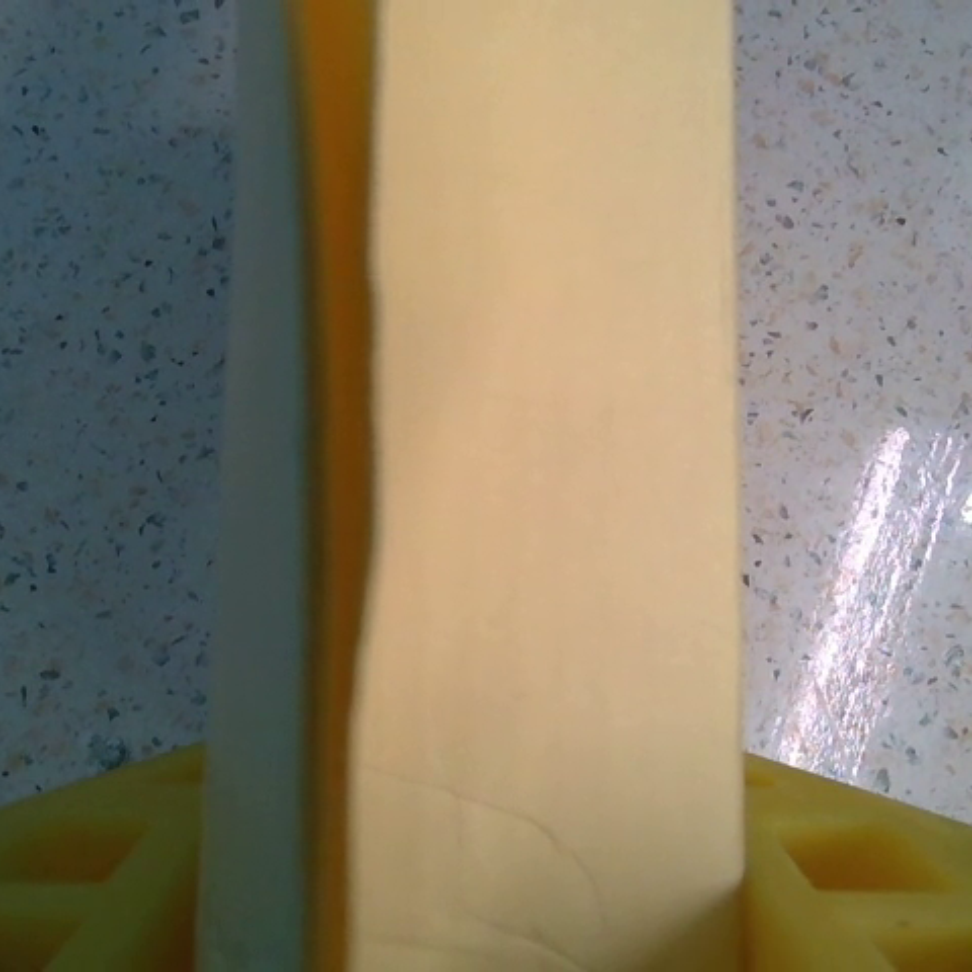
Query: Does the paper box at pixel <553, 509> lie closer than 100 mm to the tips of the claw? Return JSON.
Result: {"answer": true}
